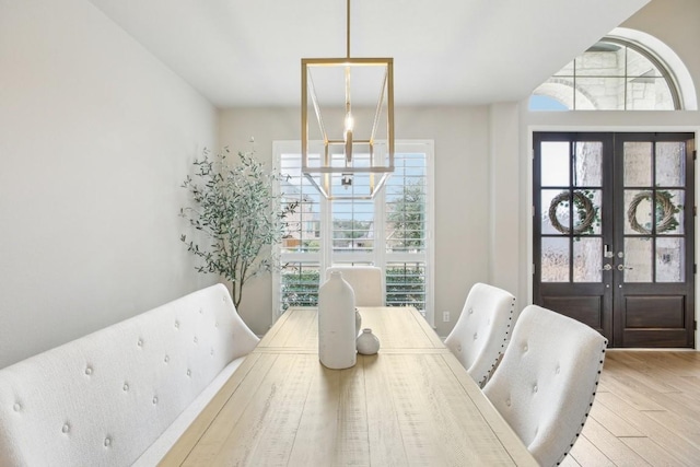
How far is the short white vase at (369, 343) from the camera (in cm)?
175.3
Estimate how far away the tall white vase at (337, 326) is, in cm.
155.5
